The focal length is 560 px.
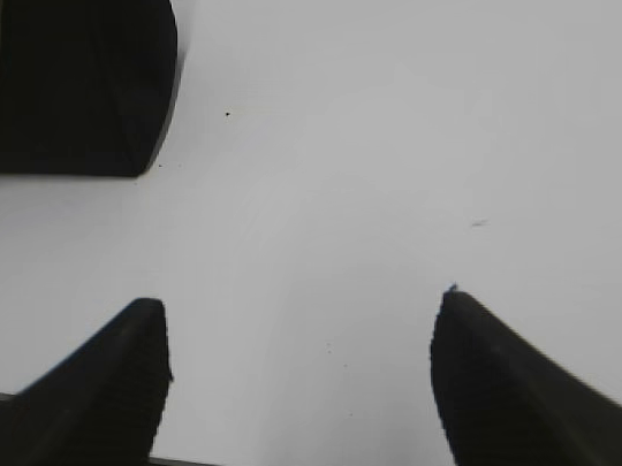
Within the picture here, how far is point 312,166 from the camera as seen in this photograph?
1.419ft

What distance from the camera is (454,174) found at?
426 mm

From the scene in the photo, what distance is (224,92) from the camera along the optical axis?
479 mm

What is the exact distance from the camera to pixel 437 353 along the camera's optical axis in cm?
11.9

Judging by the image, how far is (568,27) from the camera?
520mm

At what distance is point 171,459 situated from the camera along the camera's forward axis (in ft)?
1.04

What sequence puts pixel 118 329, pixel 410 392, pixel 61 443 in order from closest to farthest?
1. pixel 61 443
2. pixel 118 329
3. pixel 410 392

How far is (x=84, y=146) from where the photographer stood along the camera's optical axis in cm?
40.3

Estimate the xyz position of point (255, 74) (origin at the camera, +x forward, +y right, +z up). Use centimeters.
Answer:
(49.1, -4.9, 13.9)

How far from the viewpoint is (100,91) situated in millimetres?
369

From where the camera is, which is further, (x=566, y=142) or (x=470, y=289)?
(x=566, y=142)

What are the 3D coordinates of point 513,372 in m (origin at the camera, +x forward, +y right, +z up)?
(0.087, 0.031, -0.021)

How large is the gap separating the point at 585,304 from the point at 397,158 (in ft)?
0.54

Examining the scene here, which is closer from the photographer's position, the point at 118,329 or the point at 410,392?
the point at 118,329

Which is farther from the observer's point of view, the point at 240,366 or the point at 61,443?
the point at 240,366

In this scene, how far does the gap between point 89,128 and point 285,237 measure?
0.507ft

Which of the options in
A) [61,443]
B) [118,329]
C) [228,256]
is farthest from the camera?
[228,256]

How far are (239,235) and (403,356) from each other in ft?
0.46

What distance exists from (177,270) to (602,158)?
1.067 feet

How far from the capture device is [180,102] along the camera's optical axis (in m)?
0.47

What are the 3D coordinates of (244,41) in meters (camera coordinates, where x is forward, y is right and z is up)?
(0.515, -0.061, 0.175)

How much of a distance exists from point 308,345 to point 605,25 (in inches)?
16.20

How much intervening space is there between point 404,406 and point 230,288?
133 mm
